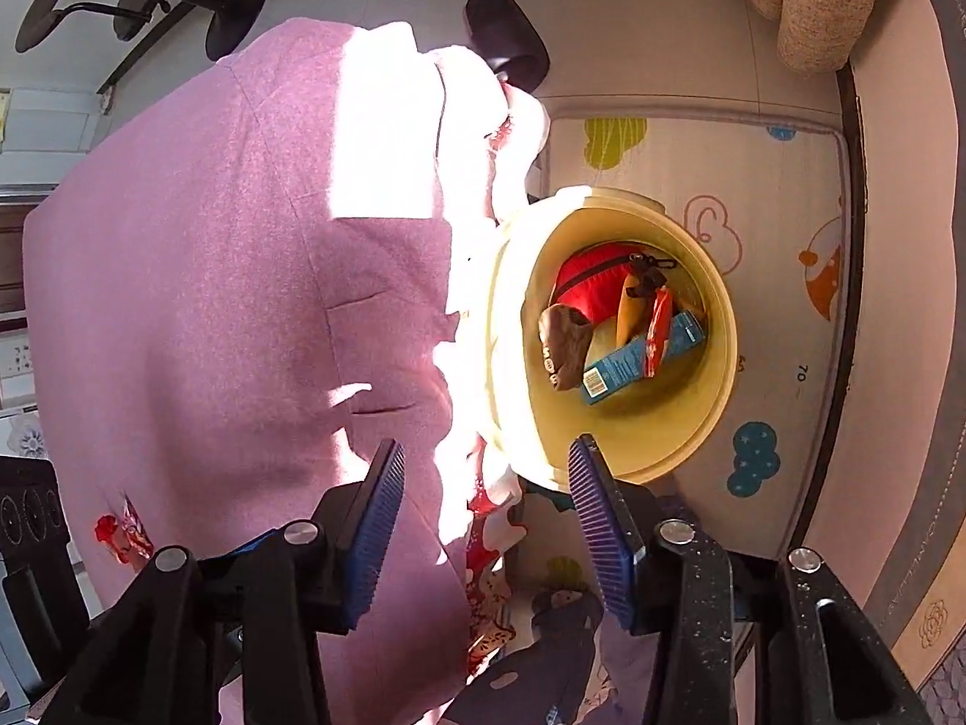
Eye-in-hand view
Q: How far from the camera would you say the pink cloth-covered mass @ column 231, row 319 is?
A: About 246 mm.
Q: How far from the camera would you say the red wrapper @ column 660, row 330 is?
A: About 519 mm.
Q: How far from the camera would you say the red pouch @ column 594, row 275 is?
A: About 593 mm.
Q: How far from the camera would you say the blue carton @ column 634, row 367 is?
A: About 539 mm.
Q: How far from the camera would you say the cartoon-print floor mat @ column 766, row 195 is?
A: About 522 mm.
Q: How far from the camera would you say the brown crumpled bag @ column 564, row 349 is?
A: About 602 mm.
